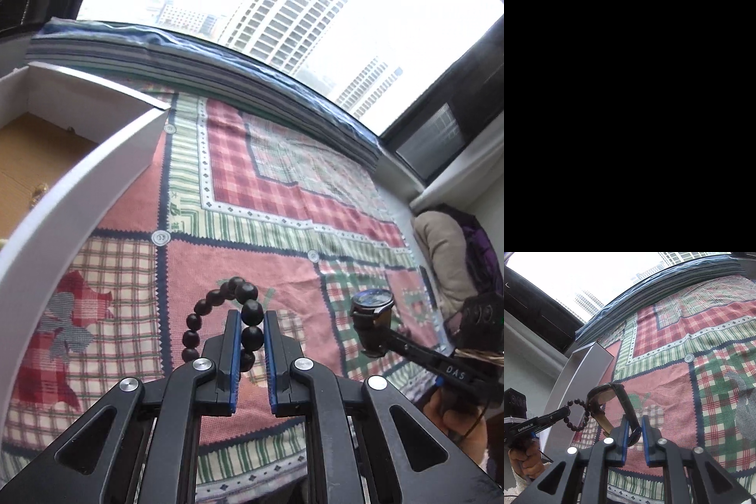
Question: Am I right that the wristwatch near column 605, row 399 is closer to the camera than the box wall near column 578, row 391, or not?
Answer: Yes

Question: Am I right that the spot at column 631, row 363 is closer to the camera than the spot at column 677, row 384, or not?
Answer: No

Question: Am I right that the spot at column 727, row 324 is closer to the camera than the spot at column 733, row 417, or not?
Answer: No

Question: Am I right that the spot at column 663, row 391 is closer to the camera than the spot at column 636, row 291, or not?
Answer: Yes

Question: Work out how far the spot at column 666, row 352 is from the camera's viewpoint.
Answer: 0.288 m

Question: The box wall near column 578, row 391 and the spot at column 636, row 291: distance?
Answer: 0.541 m

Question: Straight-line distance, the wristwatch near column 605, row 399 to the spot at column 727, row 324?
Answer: 0.311 m

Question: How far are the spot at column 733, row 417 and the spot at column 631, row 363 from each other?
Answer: 0.303 m

